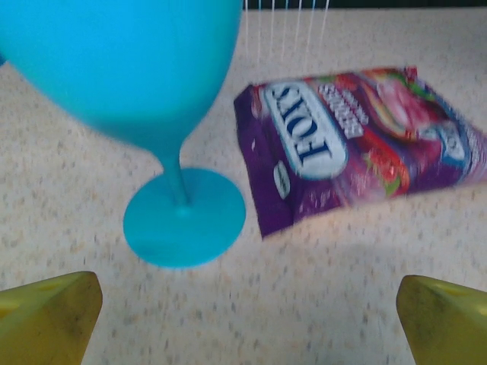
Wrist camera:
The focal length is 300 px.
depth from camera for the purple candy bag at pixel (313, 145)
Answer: 18.3 centimetres
